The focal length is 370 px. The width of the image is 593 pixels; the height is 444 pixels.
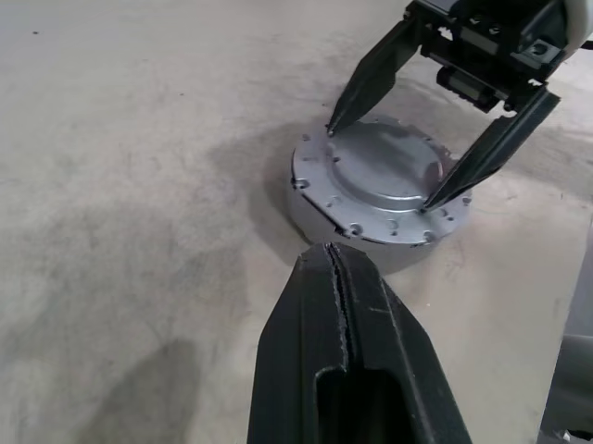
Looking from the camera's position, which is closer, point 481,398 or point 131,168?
point 481,398

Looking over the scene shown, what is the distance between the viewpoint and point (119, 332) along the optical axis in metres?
0.150

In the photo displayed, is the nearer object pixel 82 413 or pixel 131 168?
pixel 82 413

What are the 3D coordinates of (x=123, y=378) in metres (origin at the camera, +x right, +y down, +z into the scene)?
(-0.066, 0.059, 0.139)

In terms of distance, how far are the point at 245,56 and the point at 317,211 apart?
0.183 m

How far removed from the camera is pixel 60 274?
0.162 m

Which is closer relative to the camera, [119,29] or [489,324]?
[489,324]

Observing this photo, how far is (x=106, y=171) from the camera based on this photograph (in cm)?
20.2

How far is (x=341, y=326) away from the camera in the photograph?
2.50 inches

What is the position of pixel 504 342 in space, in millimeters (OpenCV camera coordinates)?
(94, 54, 164)

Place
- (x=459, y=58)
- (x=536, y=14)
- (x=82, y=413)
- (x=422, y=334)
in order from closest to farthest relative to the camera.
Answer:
(x=422, y=334) → (x=82, y=413) → (x=536, y=14) → (x=459, y=58)

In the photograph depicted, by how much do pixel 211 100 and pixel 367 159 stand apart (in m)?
0.129

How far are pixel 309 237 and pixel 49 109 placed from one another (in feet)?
0.608

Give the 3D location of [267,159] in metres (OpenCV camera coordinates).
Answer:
(-0.017, -0.039, 0.222)

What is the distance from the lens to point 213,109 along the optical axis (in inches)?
9.67

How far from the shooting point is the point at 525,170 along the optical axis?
24.7 cm

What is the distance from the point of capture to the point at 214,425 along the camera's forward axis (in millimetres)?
133

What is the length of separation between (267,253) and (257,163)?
2.52 inches

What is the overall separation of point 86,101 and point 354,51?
217mm

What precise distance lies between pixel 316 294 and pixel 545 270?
7.07 inches

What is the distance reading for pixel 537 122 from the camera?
15.5 cm

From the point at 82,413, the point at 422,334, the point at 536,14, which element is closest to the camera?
the point at 422,334

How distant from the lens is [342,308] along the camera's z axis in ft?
0.220
